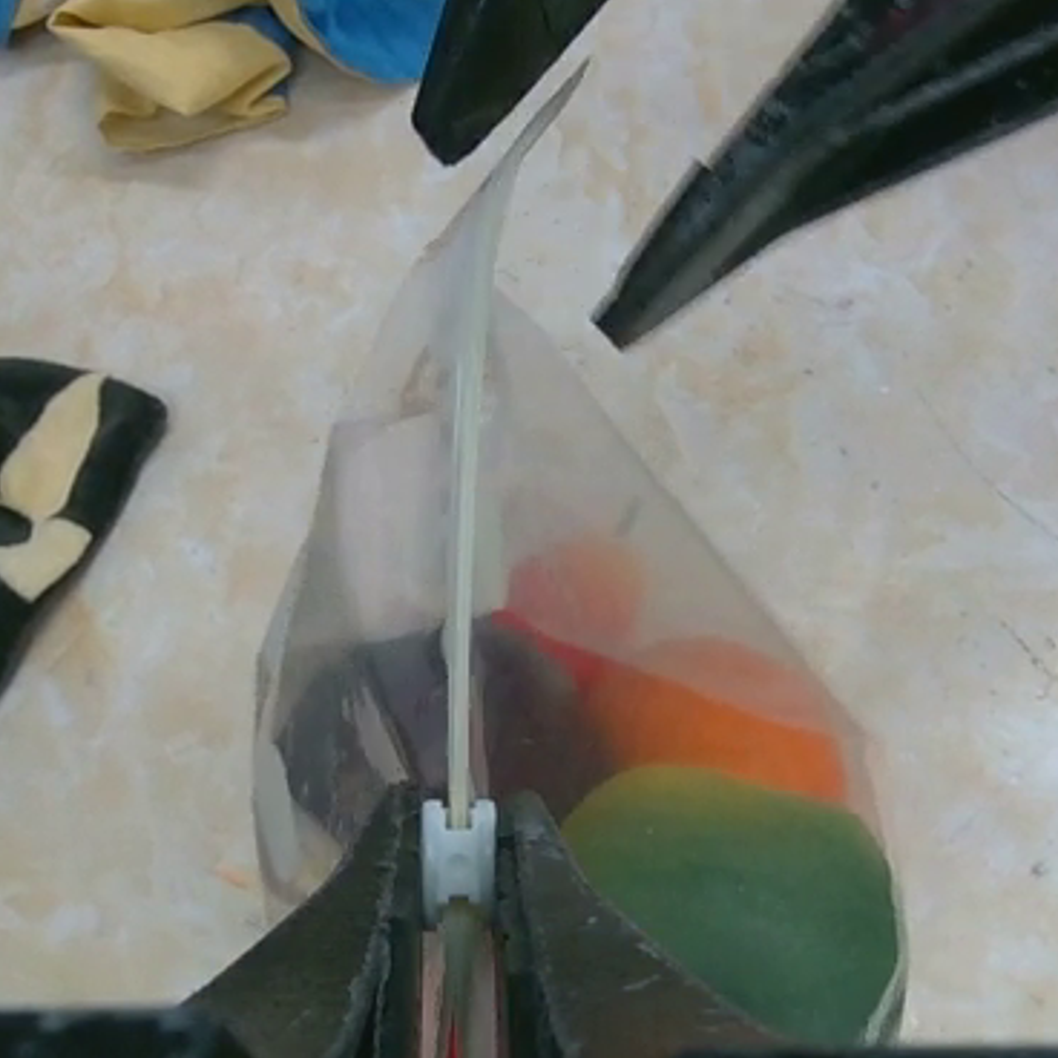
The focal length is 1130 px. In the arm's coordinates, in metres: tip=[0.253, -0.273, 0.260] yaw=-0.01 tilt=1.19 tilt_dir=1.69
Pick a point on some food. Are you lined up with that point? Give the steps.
Food: at (763, 889)
Where the gripper would land, going straight down: (698, 941)
Error right in the picture ≈ 0.032 m
Error up in the picture ≈ -0.002 m
Picture right, in the arm's axes = (cos(yaw), sin(yaw)) = (cos(-0.01), sin(-0.01)) = (1.000, -0.010)
Picture up, in the arm's axes = (-sin(yaw), cos(yaw)) = (0.010, 1.000)
Move = error right × picture right + error up × picture up = 0.032 × (1.000, -0.010) + (-0.002) × (0.010, 1.000) = (0.032, -0.002) m
Target = tip + move = (0.253, -0.273) + (0.032, -0.002) = (0.285, -0.275) m
Length of the move = √(0.032² + (-0.002)²) = 0.032 m
Lined up (within 0.02 m)? 0.032 ≥ 0.02, so no
